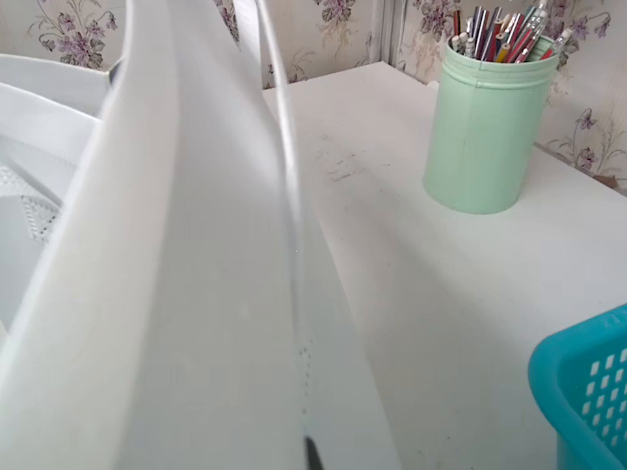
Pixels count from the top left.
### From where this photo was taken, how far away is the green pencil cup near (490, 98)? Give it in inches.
16.1

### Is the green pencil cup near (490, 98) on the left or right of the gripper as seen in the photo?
right

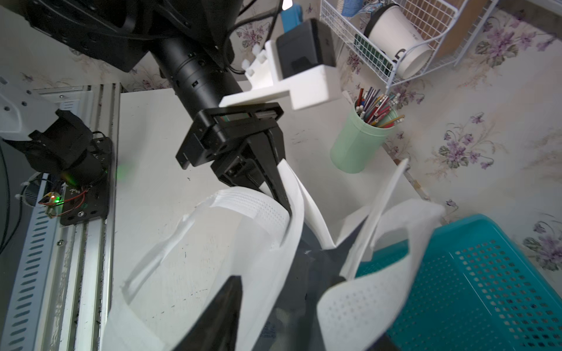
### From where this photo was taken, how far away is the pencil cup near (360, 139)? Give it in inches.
17.6

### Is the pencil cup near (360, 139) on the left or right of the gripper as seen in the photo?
right

